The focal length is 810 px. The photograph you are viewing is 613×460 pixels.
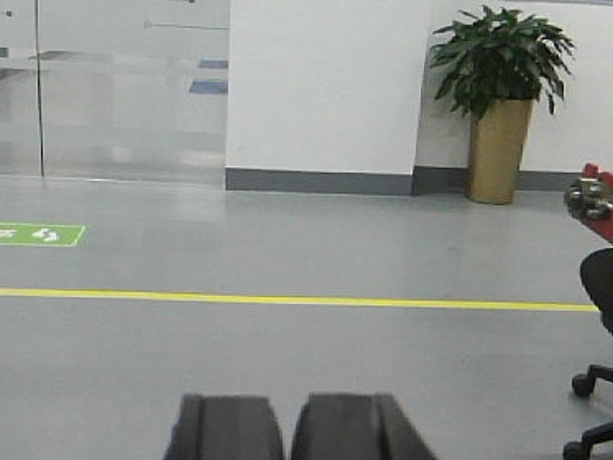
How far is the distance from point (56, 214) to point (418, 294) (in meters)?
1.61

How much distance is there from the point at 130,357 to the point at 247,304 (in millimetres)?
510

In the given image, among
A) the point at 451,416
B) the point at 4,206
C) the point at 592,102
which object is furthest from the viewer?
the point at 592,102

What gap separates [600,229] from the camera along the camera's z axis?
1225 millimetres

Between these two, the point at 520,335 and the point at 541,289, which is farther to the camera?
the point at 541,289

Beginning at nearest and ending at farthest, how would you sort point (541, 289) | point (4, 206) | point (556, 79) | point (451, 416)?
point (451, 416) → point (541, 289) → point (4, 206) → point (556, 79)

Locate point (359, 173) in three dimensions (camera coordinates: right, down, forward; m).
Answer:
(0.261, -0.286, 4.078)

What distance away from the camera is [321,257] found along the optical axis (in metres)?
3.12

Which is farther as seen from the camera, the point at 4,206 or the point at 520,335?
the point at 4,206

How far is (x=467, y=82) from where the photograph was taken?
3.89 metres

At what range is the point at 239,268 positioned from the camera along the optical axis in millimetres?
2946

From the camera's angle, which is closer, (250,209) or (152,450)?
(152,450)

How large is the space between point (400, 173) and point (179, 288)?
1.71 meters

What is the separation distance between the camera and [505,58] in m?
3.72

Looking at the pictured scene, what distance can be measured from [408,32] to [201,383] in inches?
93.91

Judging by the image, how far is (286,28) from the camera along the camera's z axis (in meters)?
3.86

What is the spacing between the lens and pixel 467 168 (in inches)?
168.78

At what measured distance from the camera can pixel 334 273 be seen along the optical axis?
116.22 inches

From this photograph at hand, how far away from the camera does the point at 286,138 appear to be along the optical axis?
13.137 ft

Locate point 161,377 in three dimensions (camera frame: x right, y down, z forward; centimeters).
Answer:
(-37.8, 38.4, 210.5)

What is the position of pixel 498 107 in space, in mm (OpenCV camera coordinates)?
(922, -591, 3944)

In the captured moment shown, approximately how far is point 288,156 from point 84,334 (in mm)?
1904

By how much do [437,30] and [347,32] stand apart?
1.554 feet
